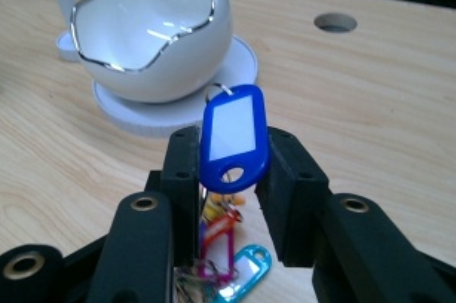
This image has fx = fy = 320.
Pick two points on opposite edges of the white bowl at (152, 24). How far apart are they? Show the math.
True size ≈ 13.2 cm
Opposite edges: (73, 33), (230, 33)
Apparent size = 230 - 73 = 157 px
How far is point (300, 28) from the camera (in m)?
0.38
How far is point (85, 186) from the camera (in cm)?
25.9
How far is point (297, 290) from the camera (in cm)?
19.4
